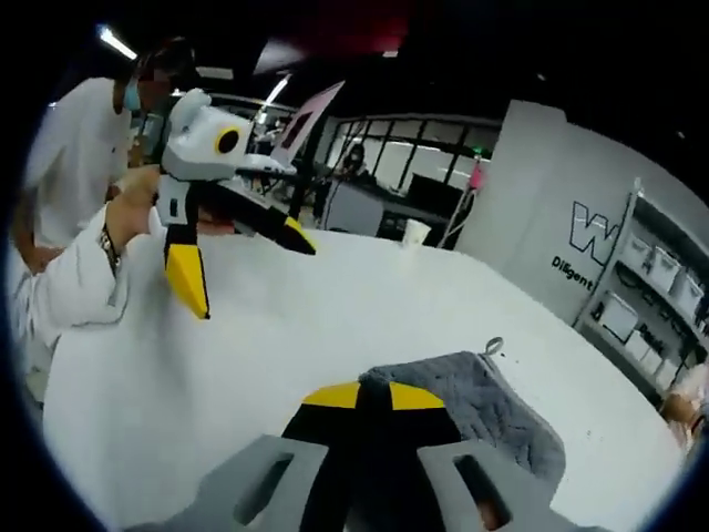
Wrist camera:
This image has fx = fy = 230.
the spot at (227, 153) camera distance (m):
0.163
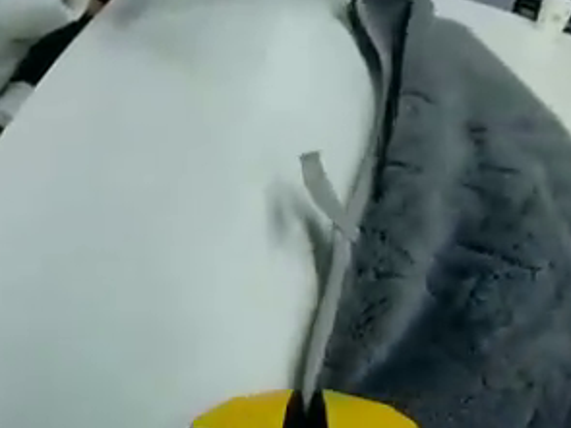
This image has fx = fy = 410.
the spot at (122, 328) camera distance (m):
0.139
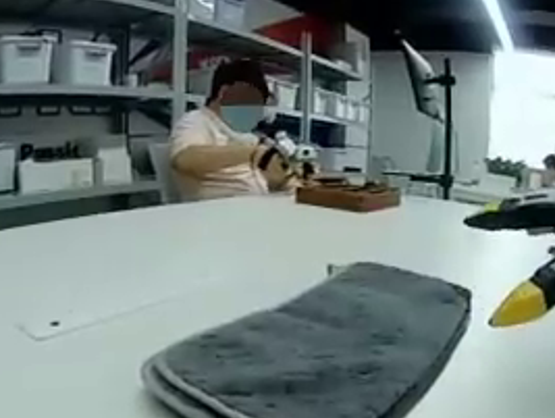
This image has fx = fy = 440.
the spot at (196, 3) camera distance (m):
2.830
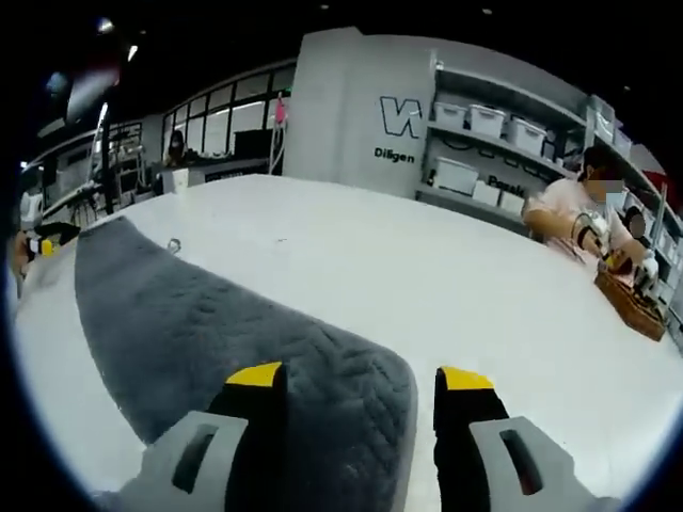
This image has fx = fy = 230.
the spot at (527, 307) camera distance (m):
0.264
